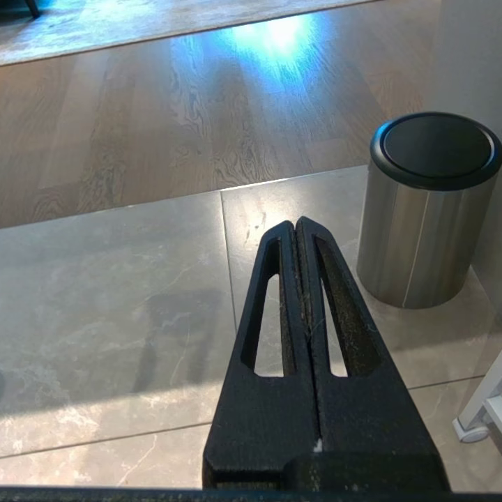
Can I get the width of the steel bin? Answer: around 201mm
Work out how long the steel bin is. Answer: around 363mm
